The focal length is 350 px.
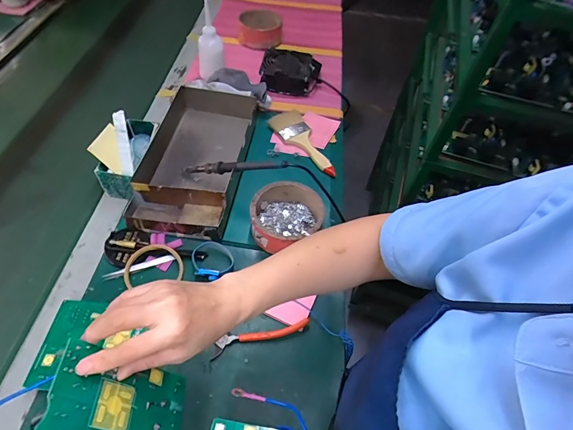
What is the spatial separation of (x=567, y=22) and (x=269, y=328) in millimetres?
583

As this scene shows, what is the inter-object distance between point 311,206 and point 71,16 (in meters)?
1.009

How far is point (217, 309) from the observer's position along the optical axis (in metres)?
0.301

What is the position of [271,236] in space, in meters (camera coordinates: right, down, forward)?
(-0.024, 0.034, 0.551)

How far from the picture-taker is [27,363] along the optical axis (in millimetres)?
450

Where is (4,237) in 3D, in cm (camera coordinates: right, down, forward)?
(-46.6, 3.7, 57.9)

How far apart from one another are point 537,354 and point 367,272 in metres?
0.214

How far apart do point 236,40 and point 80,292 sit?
766 millimetres

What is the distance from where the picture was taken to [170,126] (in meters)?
0.767

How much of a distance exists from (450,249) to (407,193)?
543 millimetres

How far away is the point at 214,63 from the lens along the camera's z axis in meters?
0.813

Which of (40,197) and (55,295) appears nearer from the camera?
(55,295)

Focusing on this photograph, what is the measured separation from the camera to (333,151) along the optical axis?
0.759 meters

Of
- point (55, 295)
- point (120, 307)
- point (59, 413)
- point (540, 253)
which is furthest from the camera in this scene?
point (55, 295)

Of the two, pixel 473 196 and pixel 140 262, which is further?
pixel 140 262

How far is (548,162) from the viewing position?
26.91 inches

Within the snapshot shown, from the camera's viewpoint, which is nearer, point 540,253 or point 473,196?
point 540,253

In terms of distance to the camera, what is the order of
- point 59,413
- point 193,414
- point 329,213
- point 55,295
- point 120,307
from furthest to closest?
point 329,213, point 55,295, point 193,414, point 120,307, point 59,413

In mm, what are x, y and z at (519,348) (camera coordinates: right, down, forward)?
(108, 62, 163)

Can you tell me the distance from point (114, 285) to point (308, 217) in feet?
1.094

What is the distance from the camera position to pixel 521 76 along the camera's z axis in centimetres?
61.6

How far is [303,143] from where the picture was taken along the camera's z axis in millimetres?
743

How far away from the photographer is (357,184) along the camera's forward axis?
1930 millimetres
